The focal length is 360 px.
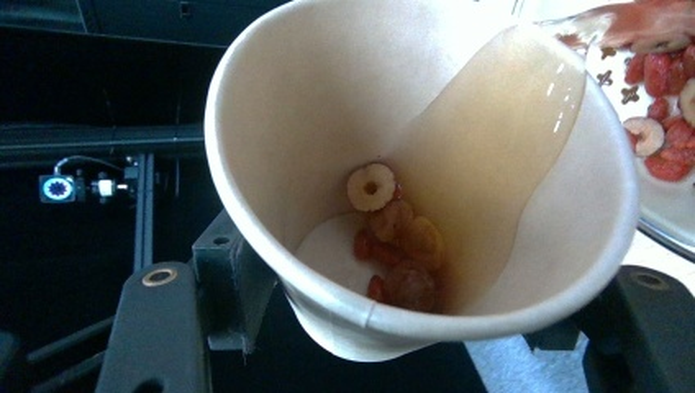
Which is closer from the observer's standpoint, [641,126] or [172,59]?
[641,126]

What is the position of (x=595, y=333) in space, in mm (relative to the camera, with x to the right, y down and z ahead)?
(47, 26, 68)

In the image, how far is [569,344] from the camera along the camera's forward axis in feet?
0.25

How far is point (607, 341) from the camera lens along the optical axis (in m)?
0.07

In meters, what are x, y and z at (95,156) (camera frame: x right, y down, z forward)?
(-0.588, -0.095, 0.825)

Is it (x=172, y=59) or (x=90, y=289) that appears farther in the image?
(x=172, y=59)

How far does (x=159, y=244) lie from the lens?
83.1 cm

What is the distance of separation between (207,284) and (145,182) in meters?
0.90

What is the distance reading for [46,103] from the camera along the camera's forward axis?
0.82 m

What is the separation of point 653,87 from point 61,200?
0.99 metres

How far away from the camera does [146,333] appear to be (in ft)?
0.19

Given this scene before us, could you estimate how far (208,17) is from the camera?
3.108 ft

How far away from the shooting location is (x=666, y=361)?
51mm

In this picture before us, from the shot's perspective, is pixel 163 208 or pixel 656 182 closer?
pixel 656 182

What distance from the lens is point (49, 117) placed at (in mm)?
829

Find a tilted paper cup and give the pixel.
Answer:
(410,172)

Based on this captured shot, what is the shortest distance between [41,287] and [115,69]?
0.51 meters

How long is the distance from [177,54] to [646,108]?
0.98m
